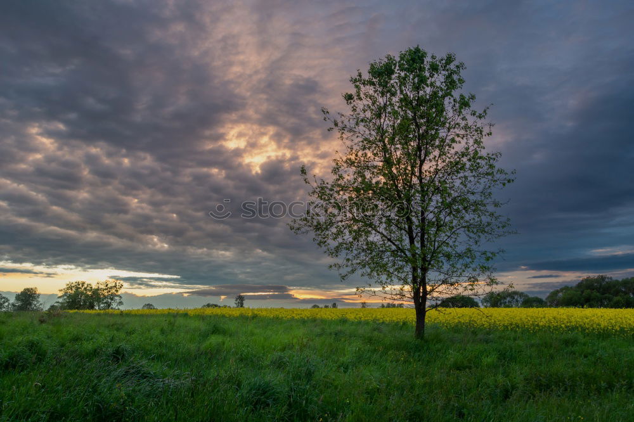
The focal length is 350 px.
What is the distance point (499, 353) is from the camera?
13.2 meters

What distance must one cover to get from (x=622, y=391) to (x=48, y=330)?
60.2 feet

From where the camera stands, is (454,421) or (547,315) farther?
(547,315)

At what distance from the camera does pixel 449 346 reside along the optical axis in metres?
14.1

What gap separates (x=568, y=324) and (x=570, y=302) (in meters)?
71.1

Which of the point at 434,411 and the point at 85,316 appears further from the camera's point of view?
the point at 85,316

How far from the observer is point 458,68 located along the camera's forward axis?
1520cm

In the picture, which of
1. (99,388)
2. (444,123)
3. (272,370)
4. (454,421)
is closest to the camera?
(99,388)

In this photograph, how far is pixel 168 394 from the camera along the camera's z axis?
6.19 meters

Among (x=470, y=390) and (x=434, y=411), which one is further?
(x=470, y=390)

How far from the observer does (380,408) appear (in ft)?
22.4

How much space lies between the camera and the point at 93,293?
72875 mm

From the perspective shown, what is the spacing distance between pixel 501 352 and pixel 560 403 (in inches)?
219

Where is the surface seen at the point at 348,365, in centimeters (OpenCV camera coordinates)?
(93, 461, 1047)

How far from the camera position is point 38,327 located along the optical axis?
45.3 ft

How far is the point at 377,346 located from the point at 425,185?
6.61 meters

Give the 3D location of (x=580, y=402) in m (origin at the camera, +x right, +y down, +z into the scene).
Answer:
(6.17, 4.48, 8.25)

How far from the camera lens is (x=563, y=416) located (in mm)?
7234

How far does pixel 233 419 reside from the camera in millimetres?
5746

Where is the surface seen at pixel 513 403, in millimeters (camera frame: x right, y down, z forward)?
(4542, 4455, 8125)

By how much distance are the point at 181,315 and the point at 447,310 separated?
22.9 metres

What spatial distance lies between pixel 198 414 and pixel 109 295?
82.0m

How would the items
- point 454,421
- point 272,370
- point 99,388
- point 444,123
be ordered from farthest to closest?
point 444,123 → point 272,370 → point 454,421 → point 99,388
